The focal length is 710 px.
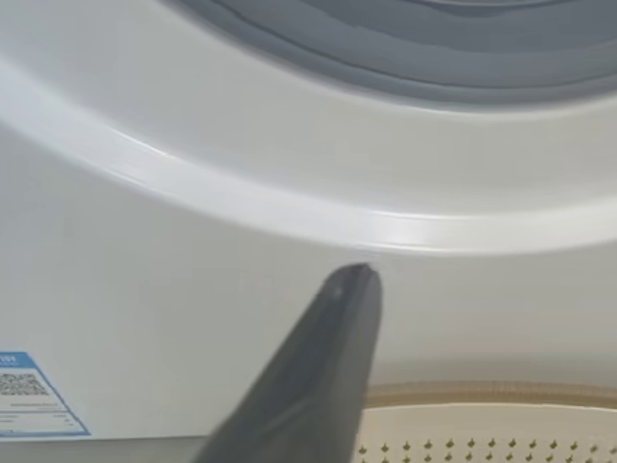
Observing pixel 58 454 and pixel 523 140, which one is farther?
pixel 58 454

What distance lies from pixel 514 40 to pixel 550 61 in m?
0.018

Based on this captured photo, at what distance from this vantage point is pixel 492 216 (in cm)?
35.3

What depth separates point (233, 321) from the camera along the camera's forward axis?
1.350ft

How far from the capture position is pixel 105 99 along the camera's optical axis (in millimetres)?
326

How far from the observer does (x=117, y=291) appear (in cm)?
39.8

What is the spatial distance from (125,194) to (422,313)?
158 mm

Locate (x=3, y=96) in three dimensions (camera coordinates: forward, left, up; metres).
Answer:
(0.315, 0.110, 0.051)

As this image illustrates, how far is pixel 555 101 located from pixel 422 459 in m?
0.241

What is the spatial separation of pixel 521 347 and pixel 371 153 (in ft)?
0.541

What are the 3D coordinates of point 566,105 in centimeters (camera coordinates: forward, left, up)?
(30.5, -11.3, 5.6)

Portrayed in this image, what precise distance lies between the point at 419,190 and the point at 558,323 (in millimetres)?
125

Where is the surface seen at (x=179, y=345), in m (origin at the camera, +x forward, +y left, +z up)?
(0.432, 0.065, -0.062)

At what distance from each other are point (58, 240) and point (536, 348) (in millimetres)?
254

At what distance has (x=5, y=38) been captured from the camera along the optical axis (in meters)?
0.309

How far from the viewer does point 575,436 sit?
0.408 metres

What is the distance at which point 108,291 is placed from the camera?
0.398 meters

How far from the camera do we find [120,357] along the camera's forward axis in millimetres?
445

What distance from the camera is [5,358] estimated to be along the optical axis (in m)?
0.452
